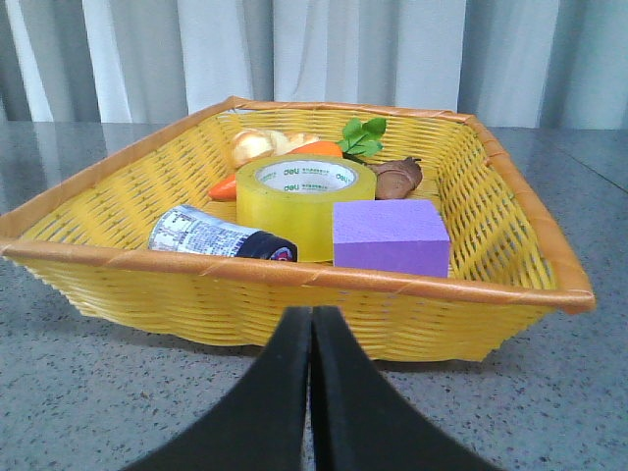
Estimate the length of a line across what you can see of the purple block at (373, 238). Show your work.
Real span ≈ 6.1 cm
Edge pixels: (333, 238), (448, 238)
Apparent span = 448 − 333 = 115 px
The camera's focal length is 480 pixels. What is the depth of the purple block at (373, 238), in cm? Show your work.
Distance from the camera = focal length × real span ÷ apparent span = 480 × 6.1 ÷ 115 = 25.5 cm
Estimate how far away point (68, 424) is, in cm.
23.3
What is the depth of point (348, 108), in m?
0.554
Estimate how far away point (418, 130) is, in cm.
54.2
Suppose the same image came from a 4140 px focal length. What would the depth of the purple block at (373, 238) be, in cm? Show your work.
Distance from the camera = focal length × real span ÷ apparent span = 4140 × 6.1 ÷ 115 = 219.6 cm
